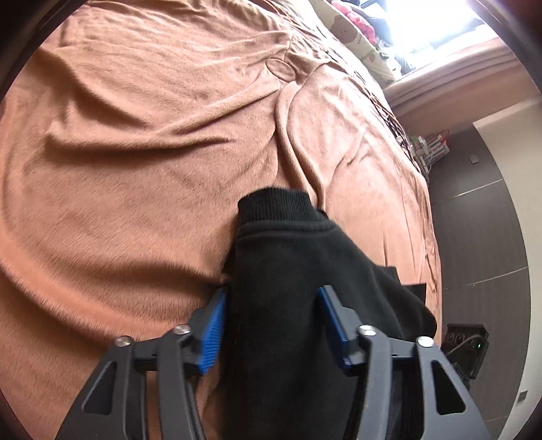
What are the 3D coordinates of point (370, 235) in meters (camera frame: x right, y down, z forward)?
(0.116, 0.001, 0.227)

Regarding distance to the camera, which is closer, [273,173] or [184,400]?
[184,400]

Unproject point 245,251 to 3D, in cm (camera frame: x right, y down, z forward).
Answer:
(-1.4, 0.9, 11.1)

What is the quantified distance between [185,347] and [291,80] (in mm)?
325

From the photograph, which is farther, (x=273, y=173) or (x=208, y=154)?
(x=273, y=173)

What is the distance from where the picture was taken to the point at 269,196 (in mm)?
121

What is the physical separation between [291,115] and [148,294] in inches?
8.64

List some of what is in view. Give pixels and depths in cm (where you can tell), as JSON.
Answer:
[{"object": "bright window", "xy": [437, 24]}, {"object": "black garment", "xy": [288, 270], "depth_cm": 10.9}, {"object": "dark floor", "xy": [474, 216]}, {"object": "bed", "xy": [142, 142], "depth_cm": 9.5}]

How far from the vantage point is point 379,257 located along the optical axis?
0.758 ft

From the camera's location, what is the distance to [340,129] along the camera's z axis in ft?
0.921

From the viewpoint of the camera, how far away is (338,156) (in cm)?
23.3

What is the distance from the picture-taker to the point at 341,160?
23.6cm

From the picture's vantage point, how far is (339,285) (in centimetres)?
12.2

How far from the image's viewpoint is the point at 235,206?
12.9 centimetres

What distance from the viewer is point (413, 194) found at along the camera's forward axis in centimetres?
47.6

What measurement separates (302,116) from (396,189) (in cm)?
28.8

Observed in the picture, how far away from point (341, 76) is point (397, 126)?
43.7cm

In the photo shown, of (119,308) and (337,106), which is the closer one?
(119,308)
